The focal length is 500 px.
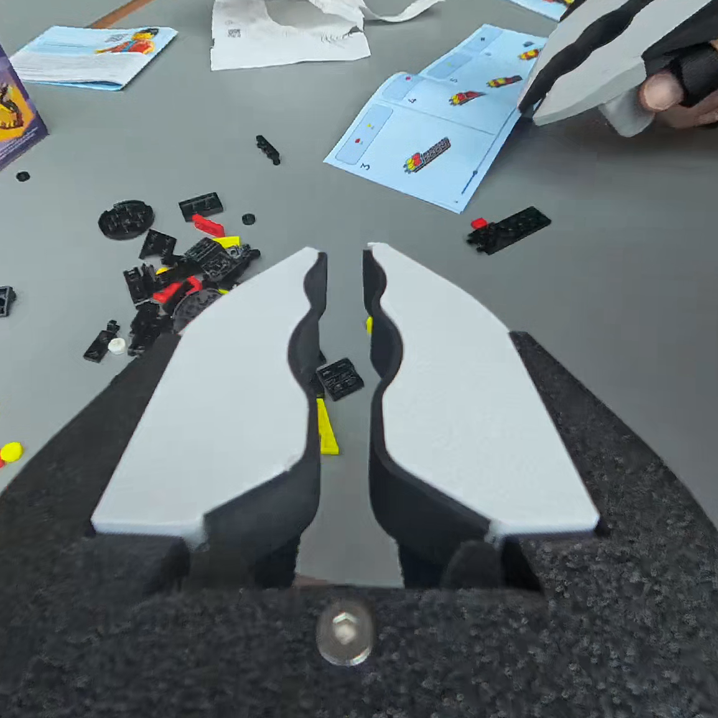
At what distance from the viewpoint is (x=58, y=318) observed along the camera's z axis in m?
0.26

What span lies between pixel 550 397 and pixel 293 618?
0.05 m

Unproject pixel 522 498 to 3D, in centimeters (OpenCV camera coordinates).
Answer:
(2.1, 1.7, 7.0)

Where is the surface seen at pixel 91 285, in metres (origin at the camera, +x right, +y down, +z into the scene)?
(-0.147, -0.043, 0.269)

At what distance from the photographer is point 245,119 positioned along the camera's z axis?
14.03 inches

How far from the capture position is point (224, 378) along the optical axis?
0.09m

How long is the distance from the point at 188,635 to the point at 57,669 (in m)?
0.01

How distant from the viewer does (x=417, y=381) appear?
8.6cm

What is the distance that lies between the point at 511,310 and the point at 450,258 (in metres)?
0.05

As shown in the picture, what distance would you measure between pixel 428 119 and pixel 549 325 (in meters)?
0.17

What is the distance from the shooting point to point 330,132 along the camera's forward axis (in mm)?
347

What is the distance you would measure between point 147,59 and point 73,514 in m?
0.46

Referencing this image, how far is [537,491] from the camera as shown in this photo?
0.07 metres

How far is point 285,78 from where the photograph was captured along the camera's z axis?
389 millimetres

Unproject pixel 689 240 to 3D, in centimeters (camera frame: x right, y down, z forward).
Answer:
(19.0, -7.1, 28.4)

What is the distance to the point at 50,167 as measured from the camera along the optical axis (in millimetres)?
325

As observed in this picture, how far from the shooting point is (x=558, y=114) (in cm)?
25.7
